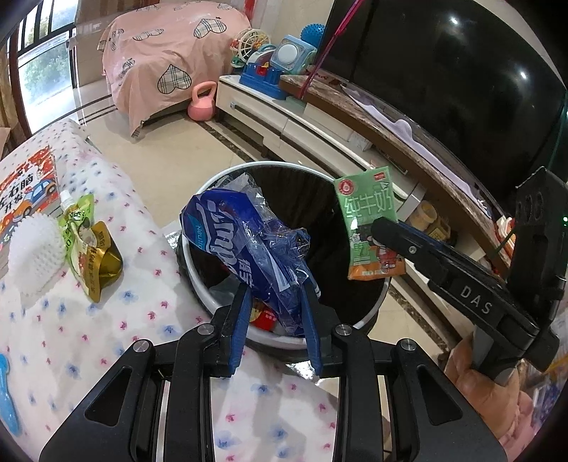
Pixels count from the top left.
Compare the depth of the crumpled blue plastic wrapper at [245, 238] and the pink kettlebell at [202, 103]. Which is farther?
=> the pink kettlebell
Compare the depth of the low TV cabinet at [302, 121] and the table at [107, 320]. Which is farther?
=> the low TV cabinet
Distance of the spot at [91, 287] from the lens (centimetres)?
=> 13 cm
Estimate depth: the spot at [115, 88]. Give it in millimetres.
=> 852 mm
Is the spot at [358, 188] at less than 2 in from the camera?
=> no
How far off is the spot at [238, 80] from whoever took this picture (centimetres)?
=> 97 cm
